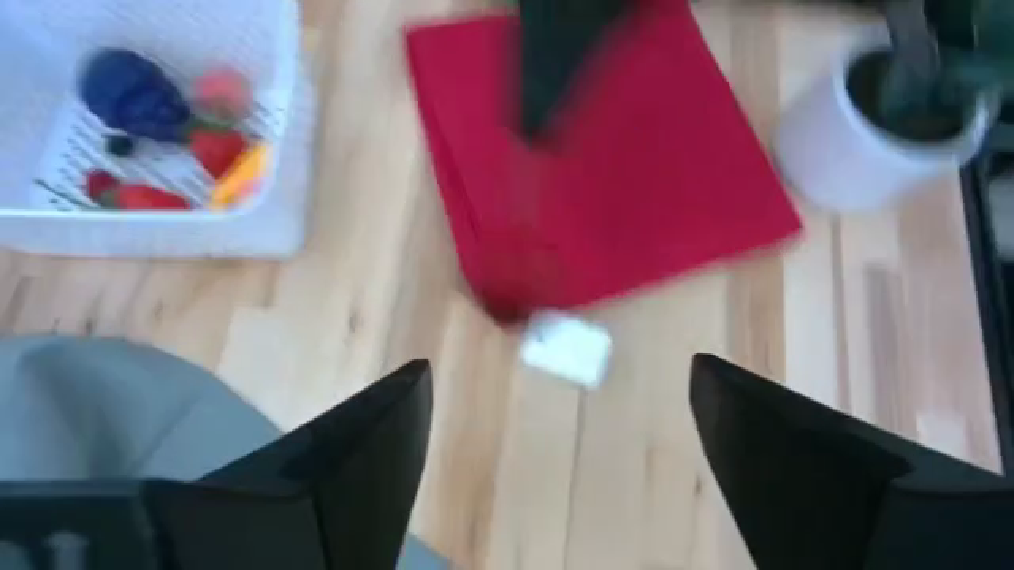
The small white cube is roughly 4.0 centimetres across.
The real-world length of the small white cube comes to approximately 5.7 centimetres.
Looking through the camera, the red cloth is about 35.3 centimetres away.
